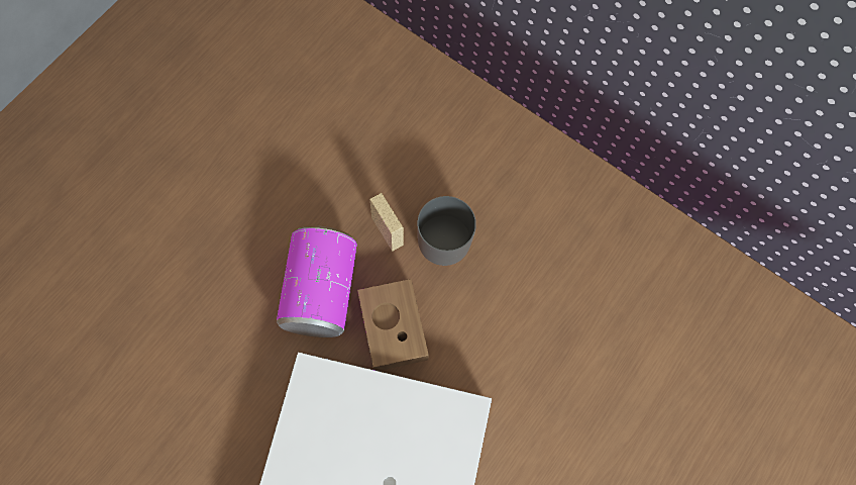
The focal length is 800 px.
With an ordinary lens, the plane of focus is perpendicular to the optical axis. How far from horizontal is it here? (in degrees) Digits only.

19

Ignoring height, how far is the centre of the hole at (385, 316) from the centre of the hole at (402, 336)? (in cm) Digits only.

2.9

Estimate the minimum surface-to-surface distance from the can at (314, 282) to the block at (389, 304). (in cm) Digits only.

0.8

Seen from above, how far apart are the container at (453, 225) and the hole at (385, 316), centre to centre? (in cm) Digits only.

12.0

